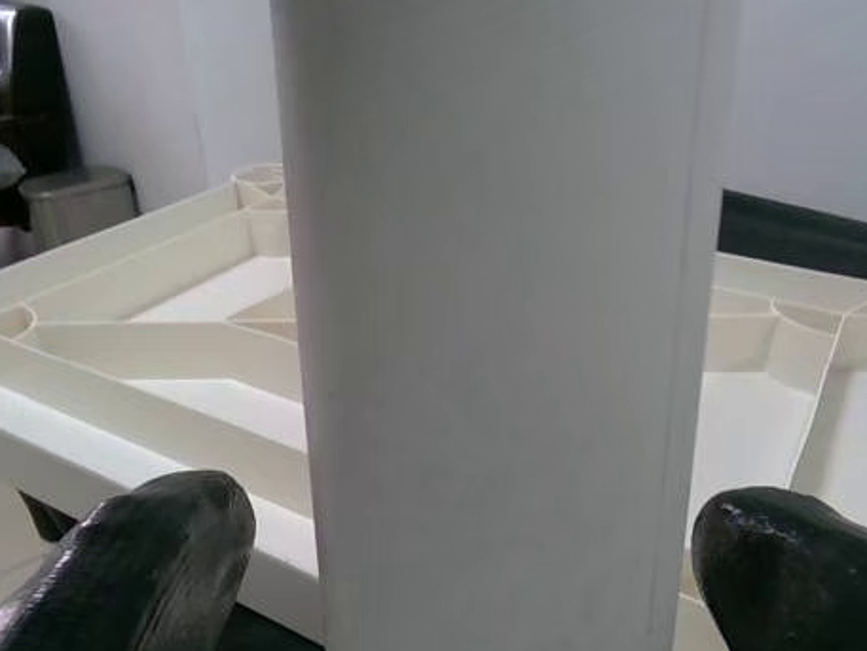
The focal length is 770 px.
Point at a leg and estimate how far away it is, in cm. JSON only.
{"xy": [494, 427], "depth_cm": 6.9}
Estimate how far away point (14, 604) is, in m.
0.065
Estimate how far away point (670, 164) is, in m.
0.062
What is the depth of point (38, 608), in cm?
6.3
